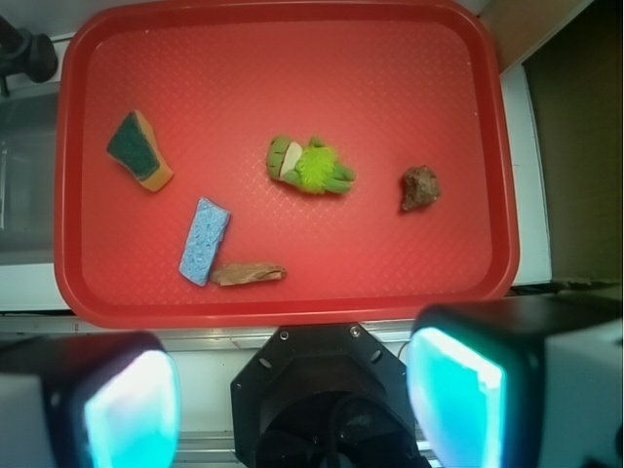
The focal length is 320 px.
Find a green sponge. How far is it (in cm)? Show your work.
Position in the image: (138, 149)
Edges: (119, 127), (170, 178)
Size in pixels = sqrt((170 - 119)**2 + (178 - 127)**2) = 72 px
Physical size ~ 5.7 cm
Depth = focal length * physical size / size in pixels = 320 * 5.7 / 72 = 25.3 cm
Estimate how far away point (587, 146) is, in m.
0.24
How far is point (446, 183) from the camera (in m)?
0.29
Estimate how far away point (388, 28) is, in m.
0.29
